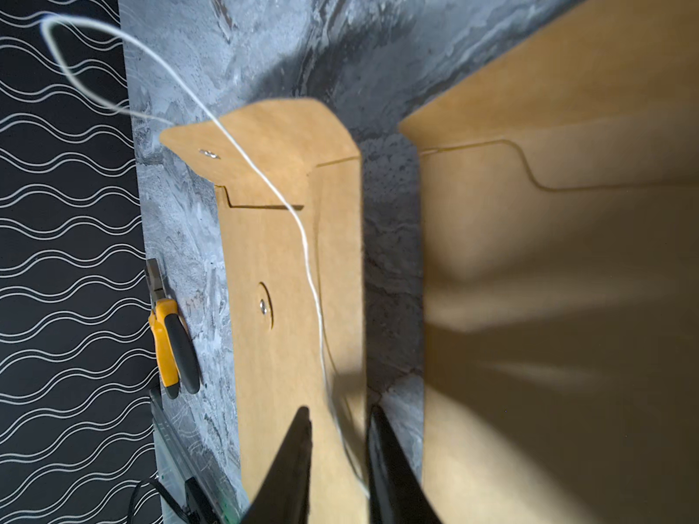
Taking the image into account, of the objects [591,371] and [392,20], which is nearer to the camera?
[591,371]

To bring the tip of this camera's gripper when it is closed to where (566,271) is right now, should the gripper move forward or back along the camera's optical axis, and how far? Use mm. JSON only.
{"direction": "back", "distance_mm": 20}

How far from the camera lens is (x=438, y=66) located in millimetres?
95

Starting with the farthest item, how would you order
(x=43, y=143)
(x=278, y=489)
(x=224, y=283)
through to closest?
1. (x=43, y=143)
2. (x=224, y=283)
3. (x=278, y=489)

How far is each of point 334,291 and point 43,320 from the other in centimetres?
50.4

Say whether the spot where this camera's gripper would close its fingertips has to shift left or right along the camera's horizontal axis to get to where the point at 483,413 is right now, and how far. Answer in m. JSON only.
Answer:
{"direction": "right", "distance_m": 0.046}

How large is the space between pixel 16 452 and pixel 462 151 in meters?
0.63

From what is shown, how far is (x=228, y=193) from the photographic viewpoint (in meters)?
0.19

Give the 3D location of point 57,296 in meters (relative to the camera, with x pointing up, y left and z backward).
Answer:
(-0.045, 0.411, -0.400)

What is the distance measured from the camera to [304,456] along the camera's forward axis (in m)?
0.08

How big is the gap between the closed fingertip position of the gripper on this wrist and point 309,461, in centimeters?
1.4

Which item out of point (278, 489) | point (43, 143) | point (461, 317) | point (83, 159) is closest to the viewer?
point (278, 489)

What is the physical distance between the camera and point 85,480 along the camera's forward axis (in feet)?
1.47

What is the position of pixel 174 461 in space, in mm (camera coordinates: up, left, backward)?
(-270, 254, -421)

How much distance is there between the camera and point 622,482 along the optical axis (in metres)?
0.07

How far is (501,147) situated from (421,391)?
84mm

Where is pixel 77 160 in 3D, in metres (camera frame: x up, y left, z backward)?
(0.134, 0.385, -0.399)

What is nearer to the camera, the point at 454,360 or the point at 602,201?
the point at 602,201

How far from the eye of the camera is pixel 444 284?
0.10 metres

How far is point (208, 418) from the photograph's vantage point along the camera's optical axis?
0.30m

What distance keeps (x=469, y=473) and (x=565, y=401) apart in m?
0.04

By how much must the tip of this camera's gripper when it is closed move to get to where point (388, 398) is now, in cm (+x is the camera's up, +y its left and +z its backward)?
(-0.6, -1.9, -3.2)

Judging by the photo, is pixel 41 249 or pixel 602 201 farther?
pixel 41 249

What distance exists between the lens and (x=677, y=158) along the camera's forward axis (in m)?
0.06

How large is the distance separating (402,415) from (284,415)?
79mm

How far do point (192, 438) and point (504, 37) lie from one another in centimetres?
44.0

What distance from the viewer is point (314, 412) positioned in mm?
143
